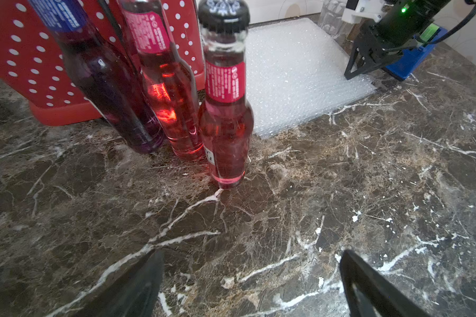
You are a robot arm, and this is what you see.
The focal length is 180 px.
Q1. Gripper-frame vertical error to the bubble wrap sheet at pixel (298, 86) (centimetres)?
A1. It's 4.6 centimetres up.

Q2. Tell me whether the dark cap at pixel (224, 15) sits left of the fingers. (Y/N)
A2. Y

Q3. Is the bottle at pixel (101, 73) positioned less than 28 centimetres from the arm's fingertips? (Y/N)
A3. Y

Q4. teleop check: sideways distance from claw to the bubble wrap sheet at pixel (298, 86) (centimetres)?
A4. Estimate: 10.1 centimetres to the right.

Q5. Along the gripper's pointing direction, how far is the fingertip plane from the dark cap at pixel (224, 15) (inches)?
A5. About 1.8 inches, forward only.

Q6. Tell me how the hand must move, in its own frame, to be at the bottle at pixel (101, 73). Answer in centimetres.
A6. Go 14.3 centimetres to the left, 8.0 centimetres up and 12.3 centimetres forward.

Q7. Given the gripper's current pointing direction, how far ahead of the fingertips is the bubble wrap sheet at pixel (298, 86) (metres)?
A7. Approx. 0.340 metres.

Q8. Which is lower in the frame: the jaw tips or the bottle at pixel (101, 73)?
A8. The jaw tips are lower in the frame.

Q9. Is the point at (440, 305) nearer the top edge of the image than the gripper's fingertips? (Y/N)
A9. N.

